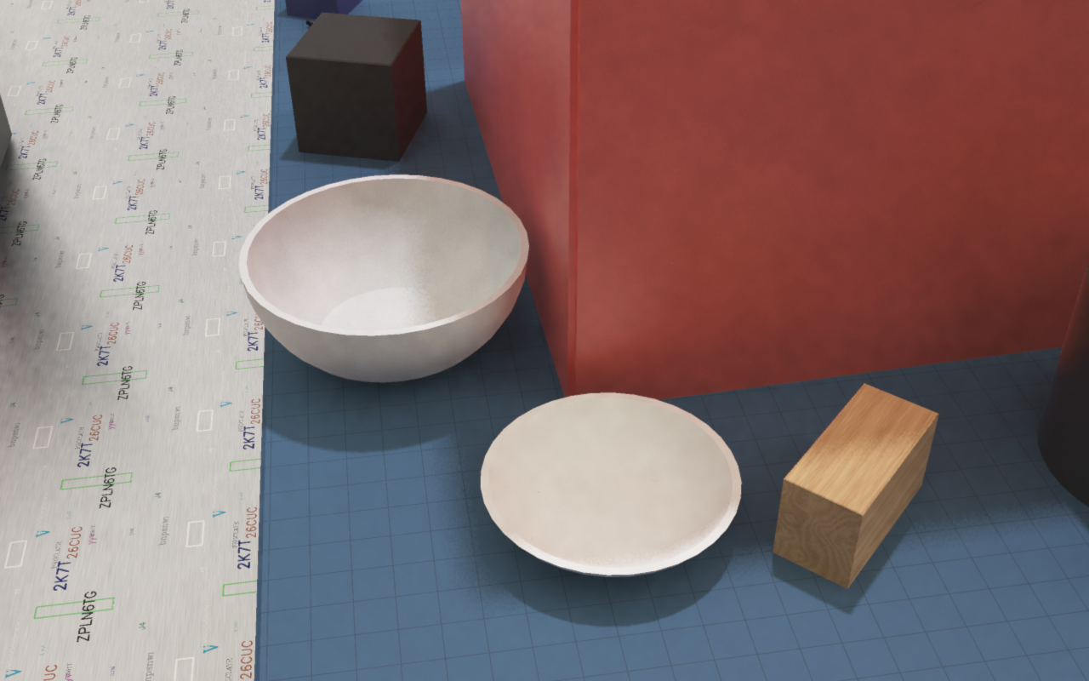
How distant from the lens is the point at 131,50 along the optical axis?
247.3 centimetres

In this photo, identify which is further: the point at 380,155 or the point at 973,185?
the point at 380,155

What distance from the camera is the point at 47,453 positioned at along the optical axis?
5.139 ft

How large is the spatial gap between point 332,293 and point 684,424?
0.173 m

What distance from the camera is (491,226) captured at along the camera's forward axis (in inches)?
21.48

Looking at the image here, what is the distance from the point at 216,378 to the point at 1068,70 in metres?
1.382

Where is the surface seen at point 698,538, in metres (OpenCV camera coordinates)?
(0.052, 0.067, 0.433)

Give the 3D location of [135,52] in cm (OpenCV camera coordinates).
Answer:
(-79.1, -55.7, 246.7)

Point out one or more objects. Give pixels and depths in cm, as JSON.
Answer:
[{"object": "bowl", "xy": [611, 484], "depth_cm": 46.5}]

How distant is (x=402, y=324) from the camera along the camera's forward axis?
1.780 ft

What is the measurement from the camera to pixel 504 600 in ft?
1.402

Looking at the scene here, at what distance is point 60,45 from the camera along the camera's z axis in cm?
249.3

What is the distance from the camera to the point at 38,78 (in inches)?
93.66

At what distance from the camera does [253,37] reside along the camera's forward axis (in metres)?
2.519

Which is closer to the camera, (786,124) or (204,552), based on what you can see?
(786,124)

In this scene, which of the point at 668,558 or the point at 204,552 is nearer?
the point at 668,558

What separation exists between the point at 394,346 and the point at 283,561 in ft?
0.286

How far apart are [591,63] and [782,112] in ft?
0.236
